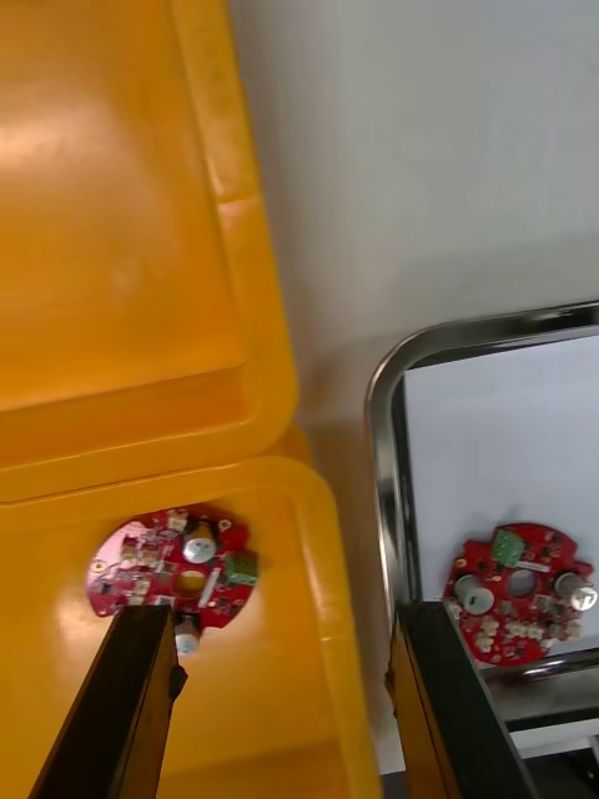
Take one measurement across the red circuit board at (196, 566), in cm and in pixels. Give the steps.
Physical span ≈ 8.4 cm
Endpoints: (96, 553), (254, 575)
Span in pixels = sqrt((254 - 96)^2 + (575 - 553)^2) = 160 px
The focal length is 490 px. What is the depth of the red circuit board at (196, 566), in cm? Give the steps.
Depth = focal length * physical span / span in pixels = 490 * 8.4 / 160 = 25.7 cm
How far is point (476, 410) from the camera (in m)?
0.260
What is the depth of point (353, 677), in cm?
22.5
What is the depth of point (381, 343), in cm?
25.0
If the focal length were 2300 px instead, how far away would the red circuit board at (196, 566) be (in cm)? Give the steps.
Depth = focal length * physical span / span in pixels = 2300 * 8.4 / 160 = 120.8 cm
